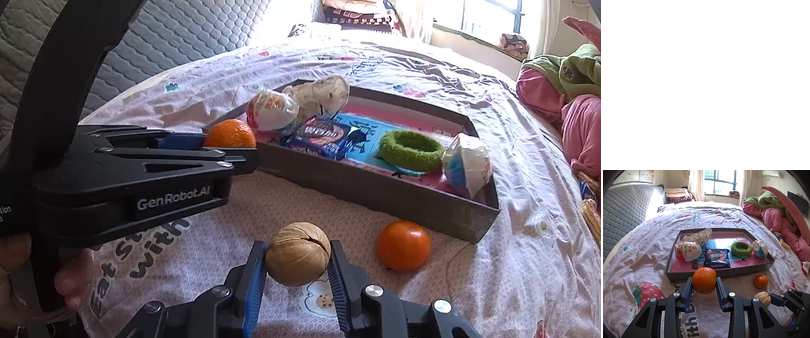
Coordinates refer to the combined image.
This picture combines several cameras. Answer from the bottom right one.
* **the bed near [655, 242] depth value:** 27.4 centimeters
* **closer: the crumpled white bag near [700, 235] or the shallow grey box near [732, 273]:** the shallow grey box
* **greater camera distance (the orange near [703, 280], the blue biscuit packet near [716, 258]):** the blue biscuit packet
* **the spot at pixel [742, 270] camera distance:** 17.3 centimeters
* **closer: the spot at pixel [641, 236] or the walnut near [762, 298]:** the walnut near [762, 298]
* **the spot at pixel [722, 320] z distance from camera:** 11.9 centimeters
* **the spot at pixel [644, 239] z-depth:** 30.9 centimeters
